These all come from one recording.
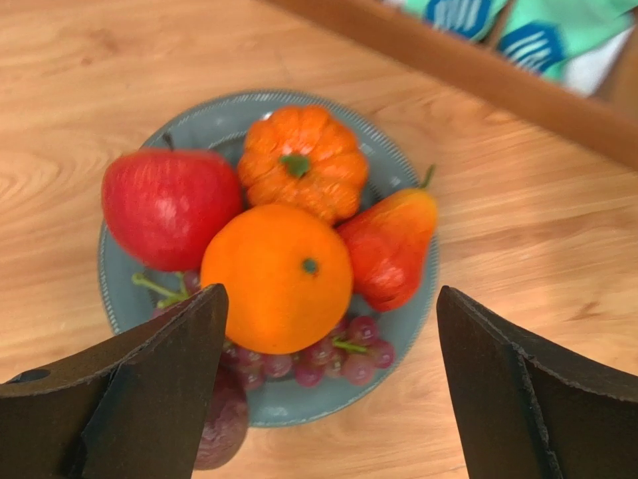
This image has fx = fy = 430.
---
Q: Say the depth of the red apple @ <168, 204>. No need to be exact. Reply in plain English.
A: The red apple @ <168, 204> is at a depth of 23 centimeters.
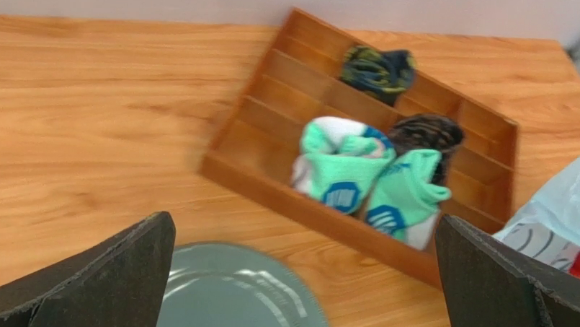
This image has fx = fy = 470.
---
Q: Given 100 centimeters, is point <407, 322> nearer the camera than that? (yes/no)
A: yes
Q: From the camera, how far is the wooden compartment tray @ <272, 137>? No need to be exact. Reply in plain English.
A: From where the picture was taken, the wooden compartment tray @ <272, 137> is about 55 centimeters away.
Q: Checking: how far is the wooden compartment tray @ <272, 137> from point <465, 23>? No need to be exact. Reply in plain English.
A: The 3D distance between the wooden compartment tray @ <272, 137> and point <465, 23> comes to 41 centimeters.
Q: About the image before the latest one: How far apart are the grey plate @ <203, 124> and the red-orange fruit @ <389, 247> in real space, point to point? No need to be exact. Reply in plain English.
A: The vector from the grey plate @ <203, 124> to the red-orange fruit @ <389, 247> has a length of 15 centimeters.
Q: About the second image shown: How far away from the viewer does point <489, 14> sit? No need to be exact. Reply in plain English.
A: The camera is separated from point <489, 14> by 74 centimeters.
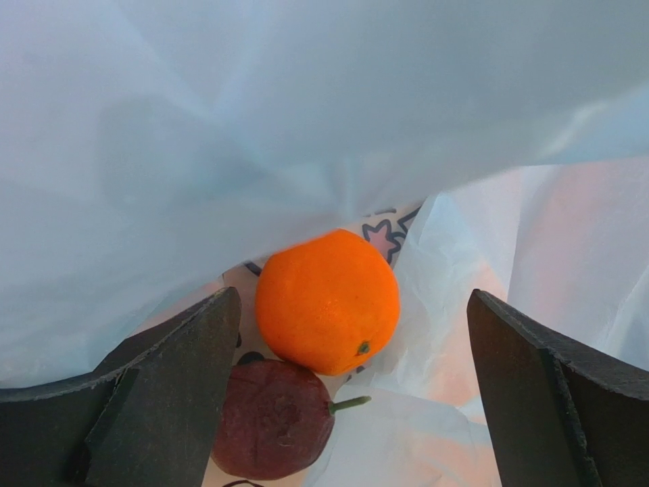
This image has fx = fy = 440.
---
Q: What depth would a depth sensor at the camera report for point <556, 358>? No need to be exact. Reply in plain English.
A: Seen from the camera, point <556, 358> lies at a depth of 8 centimeters.
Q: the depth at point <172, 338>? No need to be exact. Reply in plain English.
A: Point <172, 338> has a depth from the camera of 10 centimeters.
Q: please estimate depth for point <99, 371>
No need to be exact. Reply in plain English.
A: From the viewpoint of this photo, point <99, 371> is 8 centimeters away.
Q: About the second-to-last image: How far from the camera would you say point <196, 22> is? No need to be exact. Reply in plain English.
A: Point <196, 22> is at a depth of 61 centimeters.
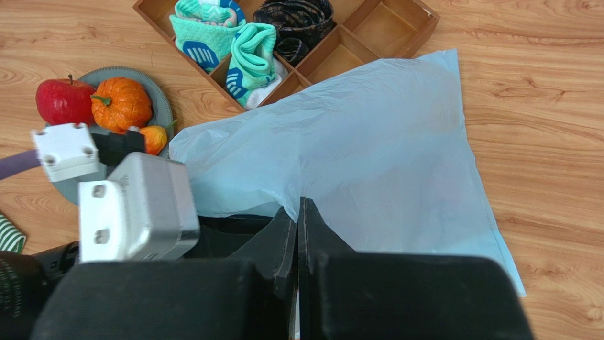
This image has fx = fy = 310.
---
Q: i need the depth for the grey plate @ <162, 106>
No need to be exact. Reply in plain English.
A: The grey plate @ <162, 106> has a depth from the camera of 45 centimeters.
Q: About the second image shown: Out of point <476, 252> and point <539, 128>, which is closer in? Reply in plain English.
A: Weighing point <476, 252> against point <539, 128> for camera distance, the nearer is point <476, 252>.
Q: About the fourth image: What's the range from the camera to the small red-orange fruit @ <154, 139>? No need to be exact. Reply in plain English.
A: From where the picture was taken, the small red-orange fruit @ <154, 139> is about 42 centimeters away.
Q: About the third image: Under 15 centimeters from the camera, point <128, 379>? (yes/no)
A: yes
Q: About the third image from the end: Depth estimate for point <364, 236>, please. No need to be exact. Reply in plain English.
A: The distance from the camera to point <364, 236> is 48 centimeters.
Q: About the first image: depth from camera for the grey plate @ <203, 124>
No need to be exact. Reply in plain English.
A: The grey plate @ <203, 124> lies at roughly 29 centimeters from the camera.
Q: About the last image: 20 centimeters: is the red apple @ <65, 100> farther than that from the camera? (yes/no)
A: yes
